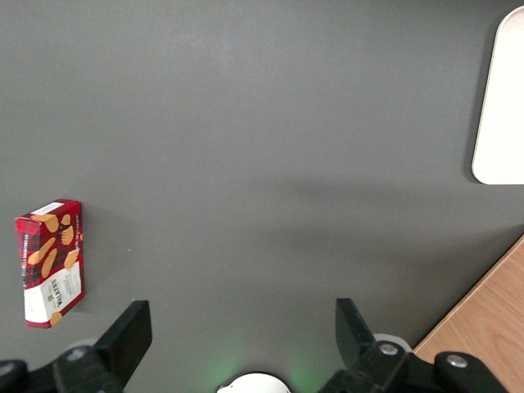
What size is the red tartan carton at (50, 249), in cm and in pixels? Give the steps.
Real size ≈ 22.0 cm
Edge pixels: (47, 204), (55, 322)
Size in pixels = √((55 − 47)² + (322 − 204)²) = 118 px
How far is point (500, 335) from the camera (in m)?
0.515
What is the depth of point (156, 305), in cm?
65.7
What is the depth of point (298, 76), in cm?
50.7
